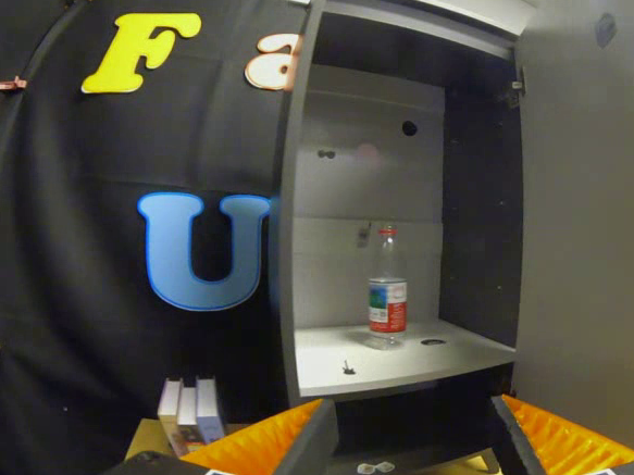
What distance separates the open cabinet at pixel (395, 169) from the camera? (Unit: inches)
Approximately 27.7 in.
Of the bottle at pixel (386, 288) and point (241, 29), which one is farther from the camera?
It would be point (241, 29).
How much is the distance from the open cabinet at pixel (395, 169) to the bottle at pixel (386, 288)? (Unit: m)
Just about 0.305 m.
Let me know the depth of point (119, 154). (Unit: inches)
28.4 in from the camera.
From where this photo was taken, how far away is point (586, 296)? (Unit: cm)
Maybe 33.0 cm.
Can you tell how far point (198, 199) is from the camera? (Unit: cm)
Depth: 76.7 cm.
